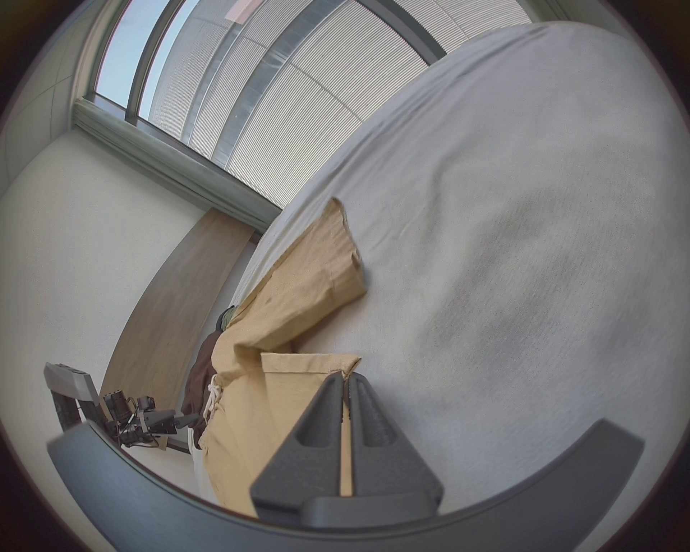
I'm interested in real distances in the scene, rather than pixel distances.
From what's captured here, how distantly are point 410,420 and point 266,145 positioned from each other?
57.30 inches

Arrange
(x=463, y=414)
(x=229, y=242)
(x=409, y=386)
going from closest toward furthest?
(x=463, y=414) < (x=409, y=386) < (x=229, y=242)

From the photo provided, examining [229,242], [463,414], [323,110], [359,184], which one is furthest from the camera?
[229,242]

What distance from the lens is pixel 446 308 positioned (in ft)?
0.279

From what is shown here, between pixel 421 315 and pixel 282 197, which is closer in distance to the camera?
pixel 421 315

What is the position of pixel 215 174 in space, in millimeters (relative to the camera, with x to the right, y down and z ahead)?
(-875, -693, 1010)

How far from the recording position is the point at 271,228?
43.02 inches

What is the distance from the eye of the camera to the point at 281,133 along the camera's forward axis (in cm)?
97.9

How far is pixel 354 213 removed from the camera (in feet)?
0.760

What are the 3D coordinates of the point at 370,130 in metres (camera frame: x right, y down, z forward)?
(0.078, -0.432, 0.463)

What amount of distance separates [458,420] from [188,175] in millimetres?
1612

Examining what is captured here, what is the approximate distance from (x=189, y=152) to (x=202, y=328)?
4.046ft

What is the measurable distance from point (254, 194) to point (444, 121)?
1.319m

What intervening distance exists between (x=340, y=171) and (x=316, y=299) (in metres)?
0.435

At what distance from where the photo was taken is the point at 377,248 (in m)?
0.155

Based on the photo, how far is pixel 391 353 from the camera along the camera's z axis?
0.321 ft

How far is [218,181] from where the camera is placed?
103.7 cm

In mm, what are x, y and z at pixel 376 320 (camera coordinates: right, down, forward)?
(21, 29, 119)

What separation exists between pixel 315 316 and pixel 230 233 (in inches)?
54.52

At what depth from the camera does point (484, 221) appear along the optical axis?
0.085 meters

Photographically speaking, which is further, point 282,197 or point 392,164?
point 282,197

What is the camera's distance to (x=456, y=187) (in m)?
0.112
